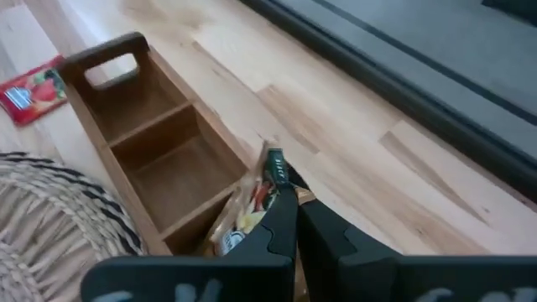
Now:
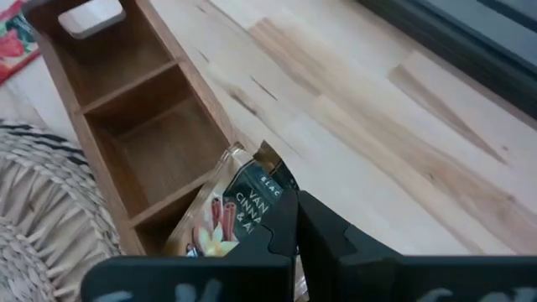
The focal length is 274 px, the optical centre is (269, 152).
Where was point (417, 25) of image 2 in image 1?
[403, 99]
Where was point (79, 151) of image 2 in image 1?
[93, 186]
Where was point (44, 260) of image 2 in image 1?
[42, 292]
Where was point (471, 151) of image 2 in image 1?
[454, 211]
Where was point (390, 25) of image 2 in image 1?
[380, 98]
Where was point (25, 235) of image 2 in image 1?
[28, 264]
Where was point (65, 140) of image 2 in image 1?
[82, 175]
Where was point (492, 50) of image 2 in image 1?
[467, 124]
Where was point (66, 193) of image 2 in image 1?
[76, 225]
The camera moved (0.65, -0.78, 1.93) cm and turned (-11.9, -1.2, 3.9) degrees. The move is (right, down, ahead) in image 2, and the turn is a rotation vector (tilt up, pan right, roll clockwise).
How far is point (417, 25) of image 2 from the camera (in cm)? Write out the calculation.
Same point in image 1: (403, 99)
Lens distortion: small
Corrected for the turn = (403, 99) rotated by (11.9, 1.2, -3.9) degrees = (414, 25)
Shift in x = 414 - 417 = -3 px, too small to triangulate
Depth by eye: about 22.2 cm
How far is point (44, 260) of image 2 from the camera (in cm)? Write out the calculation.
Same point in image 1: (42, 292)
Lens distortion: small
Corrected for the turn = (42, 292) rotated by (11.9, 1.2, -3.9) degrees = (77, 238)
Shift in x = 77 - 44 = 33 px
Pixels from centre = 77 - 269 = -192 px
Depth = (focal length * move right - pixels from centre * move ahead) / shift = (274 * 0.65 - (-192) * 1.93) / 33 = (178.1 - (-370.56)) / 33 = 548.66 / 33 = 16.6 cm
